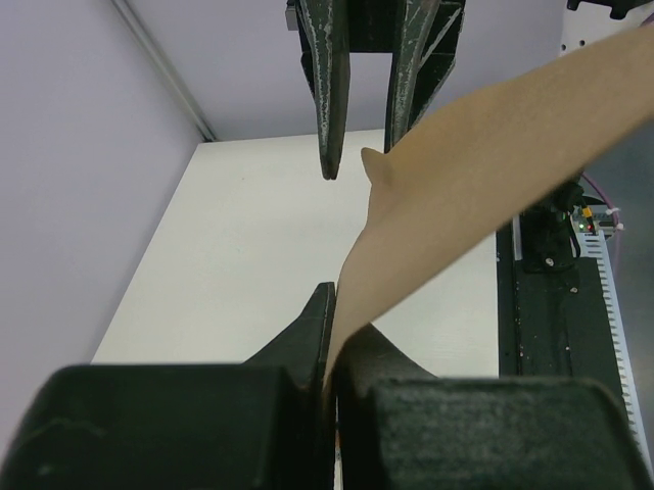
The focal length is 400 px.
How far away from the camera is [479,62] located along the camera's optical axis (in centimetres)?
77.1

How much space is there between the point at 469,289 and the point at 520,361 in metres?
0.129

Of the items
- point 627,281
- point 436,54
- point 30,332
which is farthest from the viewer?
point 30,332

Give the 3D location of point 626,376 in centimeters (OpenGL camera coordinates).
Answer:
(37.3, -16.5, -49.9)

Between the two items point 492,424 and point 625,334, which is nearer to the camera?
point 492,424

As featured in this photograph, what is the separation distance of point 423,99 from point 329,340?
0.384 feet

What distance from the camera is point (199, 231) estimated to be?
2.791 ft

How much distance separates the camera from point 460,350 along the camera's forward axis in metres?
0.575

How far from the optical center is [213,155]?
98.7cm

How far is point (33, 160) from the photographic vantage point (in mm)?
644

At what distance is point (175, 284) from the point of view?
30.91 inches

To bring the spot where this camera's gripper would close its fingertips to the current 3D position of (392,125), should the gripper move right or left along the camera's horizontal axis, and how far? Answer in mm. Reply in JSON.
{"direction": "right", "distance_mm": 20}

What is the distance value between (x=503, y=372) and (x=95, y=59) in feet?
2.917

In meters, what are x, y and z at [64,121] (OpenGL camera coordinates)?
(-0.470, 0.218, -0.694)

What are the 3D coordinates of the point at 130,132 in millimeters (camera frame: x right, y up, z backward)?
(-423, 238, -830)

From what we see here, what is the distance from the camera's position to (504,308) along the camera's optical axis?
592 mm

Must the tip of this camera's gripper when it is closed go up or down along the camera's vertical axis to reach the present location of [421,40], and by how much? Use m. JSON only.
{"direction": "up", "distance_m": 0.088}

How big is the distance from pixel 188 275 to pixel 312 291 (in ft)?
0.882

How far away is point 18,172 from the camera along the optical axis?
624 mm

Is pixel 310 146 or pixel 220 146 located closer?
pixel 310 146

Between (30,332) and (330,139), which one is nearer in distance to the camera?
(330,139)

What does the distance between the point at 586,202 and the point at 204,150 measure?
0.838m

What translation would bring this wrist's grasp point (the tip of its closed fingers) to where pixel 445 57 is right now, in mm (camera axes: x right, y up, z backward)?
(49, 102, -26)

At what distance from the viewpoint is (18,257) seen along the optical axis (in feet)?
2.046

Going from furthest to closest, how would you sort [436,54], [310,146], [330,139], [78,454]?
1. [310,146]
2. [436,54]
3. [330,139]
4. [78,454]

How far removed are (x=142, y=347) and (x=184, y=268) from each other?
167 mm

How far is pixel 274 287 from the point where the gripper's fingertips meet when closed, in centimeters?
58.3
